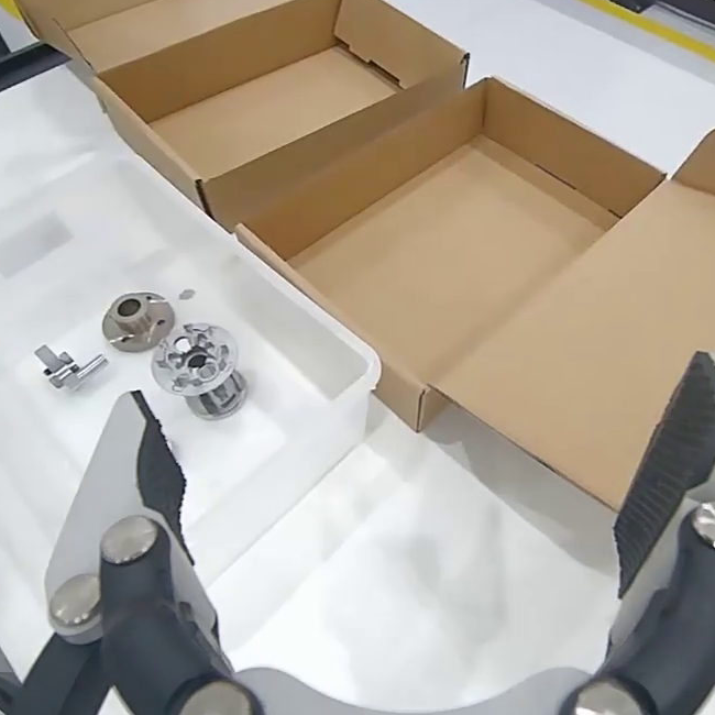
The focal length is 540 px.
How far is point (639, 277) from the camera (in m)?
0.38
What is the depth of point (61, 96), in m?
0.60
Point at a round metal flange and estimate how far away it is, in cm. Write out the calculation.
Pixel: (138, 323)
Endpoints: (101, 322), (174, 322)
Apparent size = 174 - 101 = 73 px
Physical size ≈ 5.6 cm
Depth = focal length · physical size / apparent size = 540 · 5.6 / 73 = 41.4 cm
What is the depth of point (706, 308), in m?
0.35
